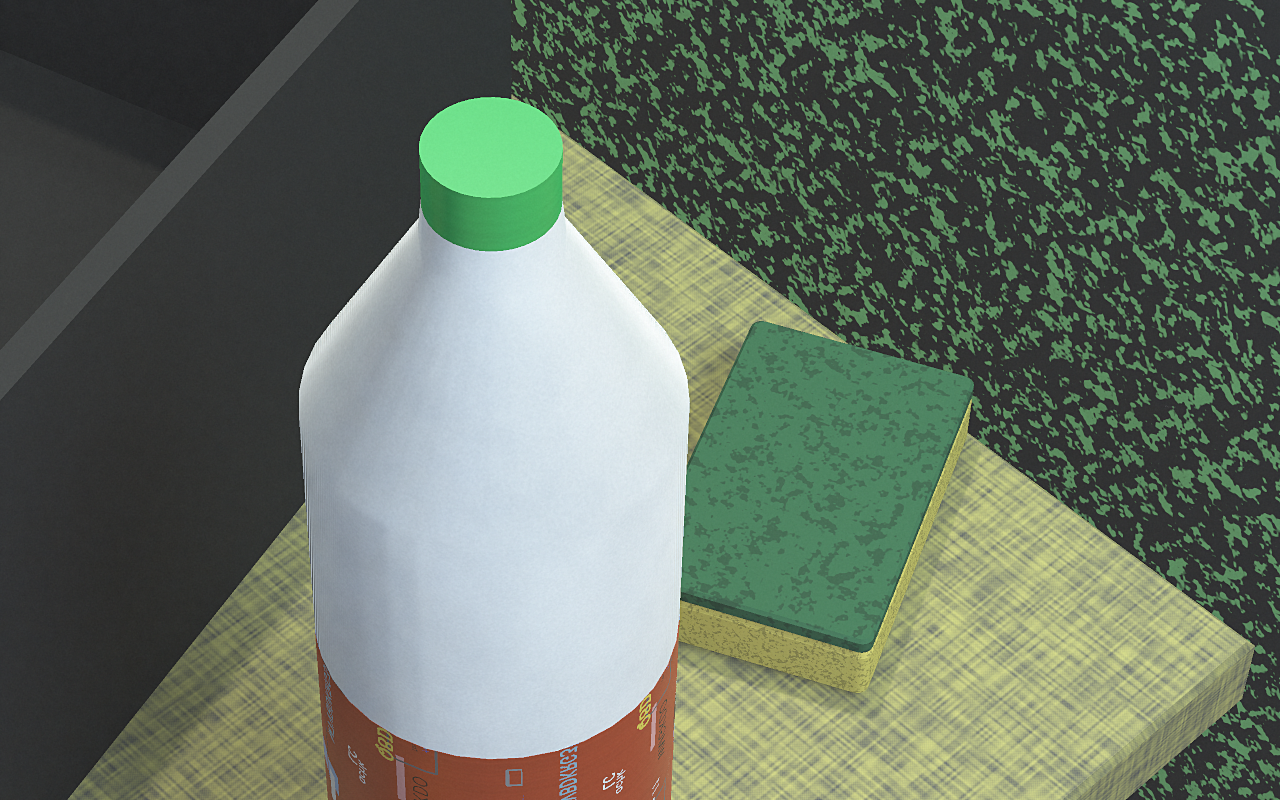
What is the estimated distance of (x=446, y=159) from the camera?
0.732 m

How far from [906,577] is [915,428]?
1.89 inches

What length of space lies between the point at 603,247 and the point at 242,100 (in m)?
0.226

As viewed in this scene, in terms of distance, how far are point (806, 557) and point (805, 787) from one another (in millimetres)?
69

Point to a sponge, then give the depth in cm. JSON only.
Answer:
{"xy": [814, 502], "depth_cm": 104.5}

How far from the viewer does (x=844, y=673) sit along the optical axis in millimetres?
1023

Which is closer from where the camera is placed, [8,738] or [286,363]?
[8,738]

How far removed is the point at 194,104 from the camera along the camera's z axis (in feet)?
3.831

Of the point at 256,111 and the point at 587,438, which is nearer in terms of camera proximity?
the point at 587,438

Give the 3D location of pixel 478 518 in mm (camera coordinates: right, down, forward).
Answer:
(-35, 26, 762)

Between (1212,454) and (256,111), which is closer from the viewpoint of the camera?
(256,111)

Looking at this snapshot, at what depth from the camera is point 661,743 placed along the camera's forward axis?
0.862 metres

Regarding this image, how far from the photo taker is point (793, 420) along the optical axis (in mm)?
1066

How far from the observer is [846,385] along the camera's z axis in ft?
3.529

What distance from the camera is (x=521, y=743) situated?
81.8 cm

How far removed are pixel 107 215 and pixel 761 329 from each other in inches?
8.76

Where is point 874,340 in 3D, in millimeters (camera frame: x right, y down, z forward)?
(90, -23, 1353)

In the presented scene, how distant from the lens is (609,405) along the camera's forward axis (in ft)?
2.509
